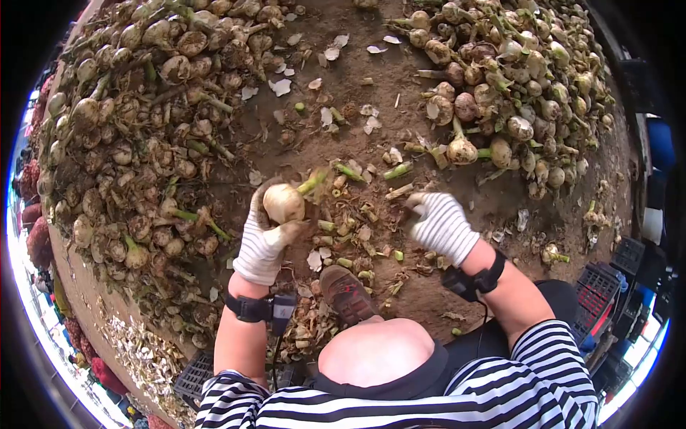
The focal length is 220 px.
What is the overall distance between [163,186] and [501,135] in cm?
75.4

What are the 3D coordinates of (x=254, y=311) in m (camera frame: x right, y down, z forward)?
(-0.125, 0.125, 0.267)

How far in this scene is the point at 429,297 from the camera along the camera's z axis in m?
0.508

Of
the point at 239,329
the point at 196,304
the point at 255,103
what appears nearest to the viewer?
the point at 239,329

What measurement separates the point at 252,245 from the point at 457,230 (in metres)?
0.266

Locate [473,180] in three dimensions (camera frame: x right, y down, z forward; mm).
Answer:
(288, -92, 433)

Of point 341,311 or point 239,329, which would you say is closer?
point 239,329

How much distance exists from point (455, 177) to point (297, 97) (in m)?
0.378

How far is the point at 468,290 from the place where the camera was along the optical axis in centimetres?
28.9

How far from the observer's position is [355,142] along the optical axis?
0.421 metres

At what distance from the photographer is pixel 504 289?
233 millimetres

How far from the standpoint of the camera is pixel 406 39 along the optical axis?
1.178ft

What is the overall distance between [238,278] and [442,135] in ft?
1.487

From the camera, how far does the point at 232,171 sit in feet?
1.428

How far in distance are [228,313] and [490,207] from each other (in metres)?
0.579

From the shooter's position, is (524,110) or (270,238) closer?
(270,238)

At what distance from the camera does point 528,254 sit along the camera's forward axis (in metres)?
0.493

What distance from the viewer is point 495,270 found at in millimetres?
241

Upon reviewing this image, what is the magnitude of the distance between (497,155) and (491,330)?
15.21 inches

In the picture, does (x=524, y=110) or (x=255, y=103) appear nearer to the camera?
(x=524, y=110)

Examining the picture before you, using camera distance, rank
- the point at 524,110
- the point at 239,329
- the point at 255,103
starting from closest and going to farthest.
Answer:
the point at 239,329 < the point at 524,110 < the point at 255,103

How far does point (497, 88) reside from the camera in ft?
0.872

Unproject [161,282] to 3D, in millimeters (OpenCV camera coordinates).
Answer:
(-490, 165, 417)
